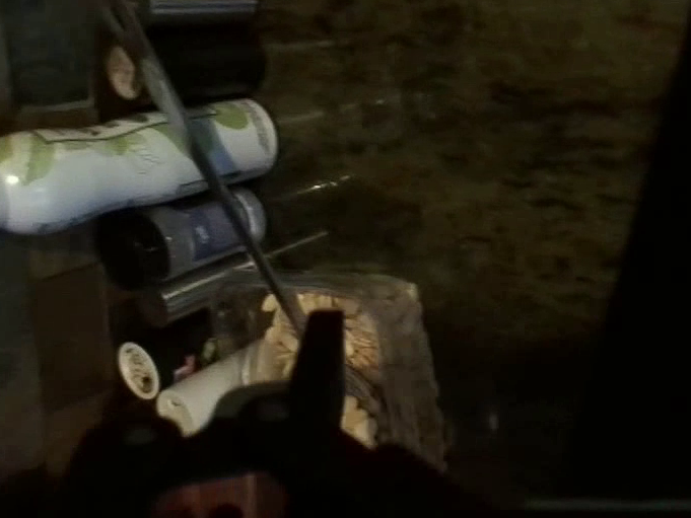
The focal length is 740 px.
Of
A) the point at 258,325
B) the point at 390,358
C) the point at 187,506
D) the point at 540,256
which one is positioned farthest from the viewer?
the point at 258,325

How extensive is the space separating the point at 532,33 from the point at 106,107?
24.3cm

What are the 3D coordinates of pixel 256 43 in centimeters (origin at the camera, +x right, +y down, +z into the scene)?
(-5.5, -13.6, 47.4)

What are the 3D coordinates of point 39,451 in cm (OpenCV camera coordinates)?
(-19.7, 12.5, 49.7)

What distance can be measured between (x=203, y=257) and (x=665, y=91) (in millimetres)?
293

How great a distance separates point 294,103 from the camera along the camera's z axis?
475 mm

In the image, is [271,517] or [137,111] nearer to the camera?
[271,517]

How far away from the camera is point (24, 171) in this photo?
1.212ft

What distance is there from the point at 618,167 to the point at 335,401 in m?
0.269

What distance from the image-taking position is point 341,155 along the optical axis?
0.463 metres

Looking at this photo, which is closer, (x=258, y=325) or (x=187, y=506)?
(x=187, y=506)

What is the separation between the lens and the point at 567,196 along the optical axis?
14.83 inches

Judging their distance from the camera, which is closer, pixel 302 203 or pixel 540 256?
pixel 540 256

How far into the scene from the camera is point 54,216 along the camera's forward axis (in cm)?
38.2

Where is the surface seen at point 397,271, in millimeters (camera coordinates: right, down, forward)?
(33, 8, 462)

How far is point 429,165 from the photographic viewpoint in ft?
1.391

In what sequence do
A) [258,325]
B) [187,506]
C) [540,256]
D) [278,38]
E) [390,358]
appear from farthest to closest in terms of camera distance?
1. [258,325]
2. [278,38]
3. [390,358]
4. [540,256]
5. [187,506]

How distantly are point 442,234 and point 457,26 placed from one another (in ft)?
0.383

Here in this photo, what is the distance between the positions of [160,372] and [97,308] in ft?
0.190

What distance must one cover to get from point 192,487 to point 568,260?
1.022 feet

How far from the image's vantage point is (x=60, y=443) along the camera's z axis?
509 mm

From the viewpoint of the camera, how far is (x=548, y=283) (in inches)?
15.69

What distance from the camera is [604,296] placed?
0.380 m
